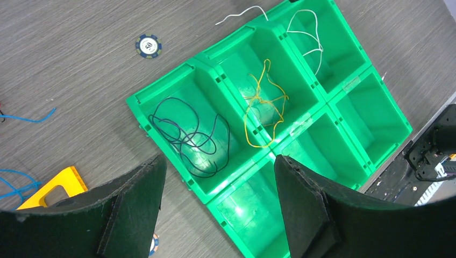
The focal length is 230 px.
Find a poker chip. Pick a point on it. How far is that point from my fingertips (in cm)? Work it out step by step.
Where the fingertips would meet: at (222, 158), depth ≈ 14.9 cm
Poker chip: at (148, 41), depth ≈ 37.2 cm
Ahead = object depth − fingertip depth = 37.2 − 14.9 = 22.3 cm
Right of the fingertips ≈ -12.5 cm
Down from the fingertips ≈ -16.0 cm
Total distance = √(ahead² + right² + down²) = √(22.3² + (-12.5)² + (-16.0)²) = 30.2 cm
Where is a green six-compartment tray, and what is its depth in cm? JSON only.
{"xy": [344, 129], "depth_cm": 36.7}
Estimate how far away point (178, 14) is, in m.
0.390
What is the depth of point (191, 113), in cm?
37.9
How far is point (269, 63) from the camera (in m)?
0.393
